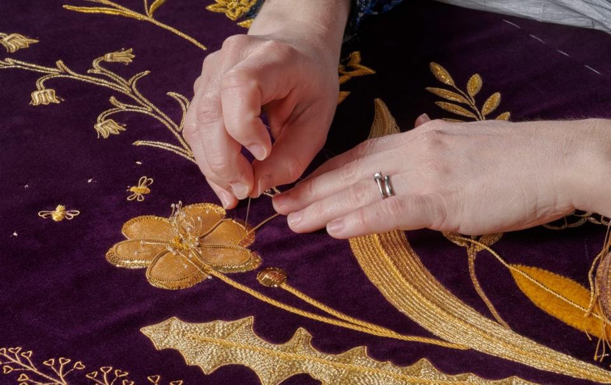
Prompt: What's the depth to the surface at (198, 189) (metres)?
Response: Around 0.592 metres.

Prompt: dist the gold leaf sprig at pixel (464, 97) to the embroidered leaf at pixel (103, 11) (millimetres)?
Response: Around 301 millimetres.

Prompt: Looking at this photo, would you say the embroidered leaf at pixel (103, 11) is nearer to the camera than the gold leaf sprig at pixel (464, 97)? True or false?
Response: False.

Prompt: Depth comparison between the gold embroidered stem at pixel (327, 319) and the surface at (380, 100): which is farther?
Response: The surface at (380, 100).

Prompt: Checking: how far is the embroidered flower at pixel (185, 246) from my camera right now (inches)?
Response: Around 22.0 inches.

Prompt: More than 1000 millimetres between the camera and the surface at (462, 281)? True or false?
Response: False.

